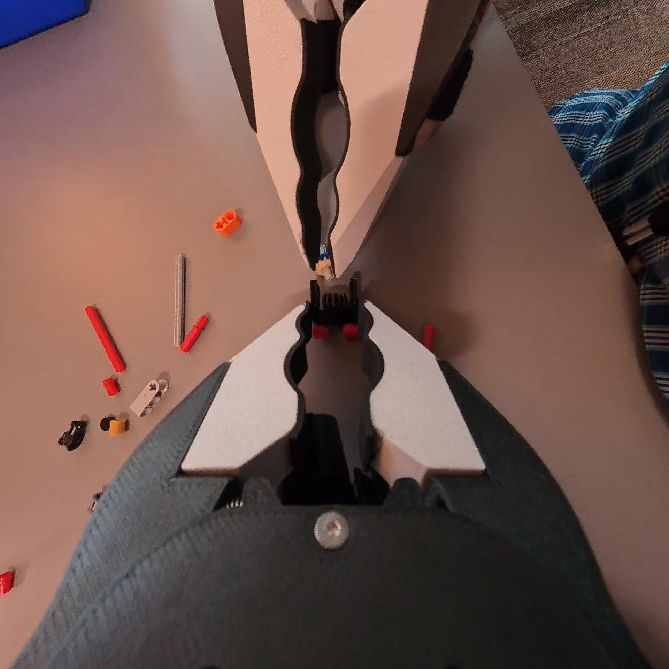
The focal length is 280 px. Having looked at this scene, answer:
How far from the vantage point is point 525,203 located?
14.8cm

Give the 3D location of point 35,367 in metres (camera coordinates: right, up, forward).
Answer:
(-0.192, -0.021, 0.179)

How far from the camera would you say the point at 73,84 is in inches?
7.90

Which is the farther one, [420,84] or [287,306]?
[287,306]

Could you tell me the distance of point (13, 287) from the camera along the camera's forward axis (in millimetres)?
189

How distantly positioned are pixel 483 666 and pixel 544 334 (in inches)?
5.56

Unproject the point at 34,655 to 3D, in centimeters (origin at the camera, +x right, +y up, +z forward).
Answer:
(-4.2, -4.5, 4.0)

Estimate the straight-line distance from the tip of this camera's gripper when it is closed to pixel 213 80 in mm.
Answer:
174

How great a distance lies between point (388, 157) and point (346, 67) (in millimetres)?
30

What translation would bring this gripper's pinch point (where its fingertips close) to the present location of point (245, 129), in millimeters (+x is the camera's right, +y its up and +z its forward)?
(-56, 114, 26)

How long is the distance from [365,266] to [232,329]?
8.5 centimetres

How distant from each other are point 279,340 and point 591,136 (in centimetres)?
30.5

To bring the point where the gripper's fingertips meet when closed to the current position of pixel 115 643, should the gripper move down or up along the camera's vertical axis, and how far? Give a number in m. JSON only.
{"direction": "down", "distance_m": 0.057}

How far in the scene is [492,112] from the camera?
15.6cm

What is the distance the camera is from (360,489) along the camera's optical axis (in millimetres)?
144

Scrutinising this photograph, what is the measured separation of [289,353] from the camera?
9.7 cm

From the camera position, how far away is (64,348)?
0.584 feet

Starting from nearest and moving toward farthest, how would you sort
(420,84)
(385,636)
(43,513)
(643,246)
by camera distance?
(385,636) → (420,84) → (643,246) → (43,513)

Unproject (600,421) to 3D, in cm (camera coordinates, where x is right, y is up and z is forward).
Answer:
(12.5, -4.1, 13.2)

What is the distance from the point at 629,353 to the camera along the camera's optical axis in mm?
134

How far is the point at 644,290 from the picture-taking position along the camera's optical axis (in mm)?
130

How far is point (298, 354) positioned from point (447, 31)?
0.104 meters

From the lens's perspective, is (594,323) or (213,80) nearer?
(594,323)

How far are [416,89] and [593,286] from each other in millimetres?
127

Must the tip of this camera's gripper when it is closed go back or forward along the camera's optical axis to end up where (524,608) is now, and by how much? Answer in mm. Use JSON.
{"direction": "back", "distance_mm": 111}

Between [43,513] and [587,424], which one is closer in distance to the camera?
[587,424]

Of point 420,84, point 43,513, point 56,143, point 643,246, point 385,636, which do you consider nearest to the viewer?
point 385,636
